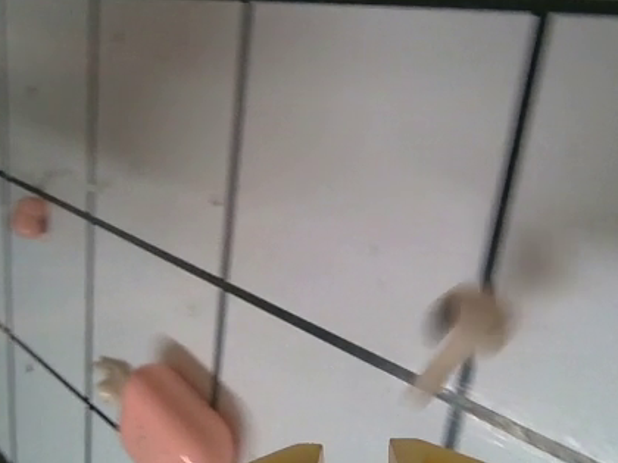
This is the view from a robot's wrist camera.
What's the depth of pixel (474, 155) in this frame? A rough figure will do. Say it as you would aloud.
fourteen centimetres
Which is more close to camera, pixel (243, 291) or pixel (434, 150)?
pixel (434, 150)
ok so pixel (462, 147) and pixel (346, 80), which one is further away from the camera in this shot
pixel (346, 80)
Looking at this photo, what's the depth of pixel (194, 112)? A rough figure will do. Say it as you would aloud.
twenty-two centimetres
